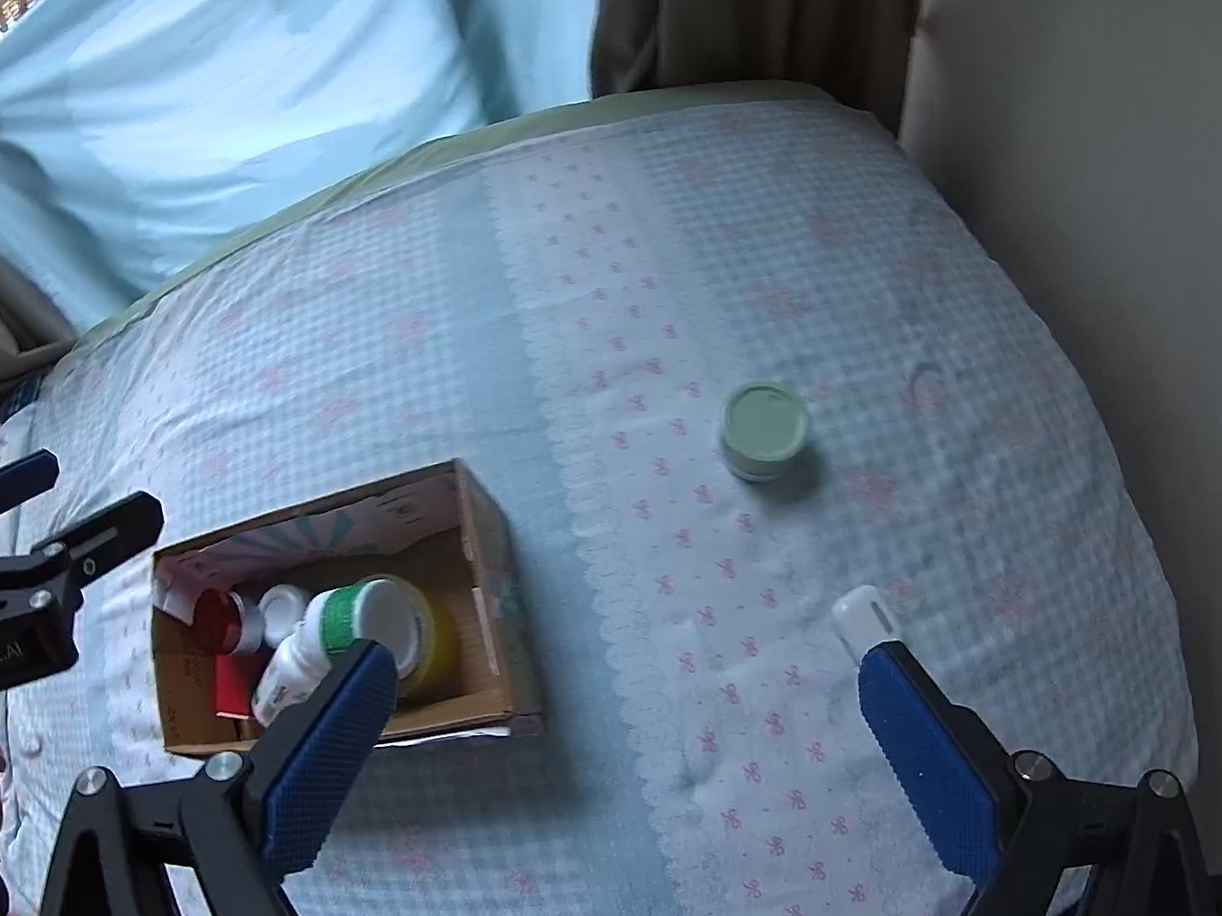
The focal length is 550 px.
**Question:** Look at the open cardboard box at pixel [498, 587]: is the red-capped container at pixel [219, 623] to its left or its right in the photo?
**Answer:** Left

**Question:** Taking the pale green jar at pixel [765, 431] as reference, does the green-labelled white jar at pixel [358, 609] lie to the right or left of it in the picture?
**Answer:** Left

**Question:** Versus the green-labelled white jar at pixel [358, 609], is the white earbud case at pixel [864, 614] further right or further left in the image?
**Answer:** Right

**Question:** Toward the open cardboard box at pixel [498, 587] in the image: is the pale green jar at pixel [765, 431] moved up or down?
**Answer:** Down

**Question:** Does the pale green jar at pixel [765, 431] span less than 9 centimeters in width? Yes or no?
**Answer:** Yes

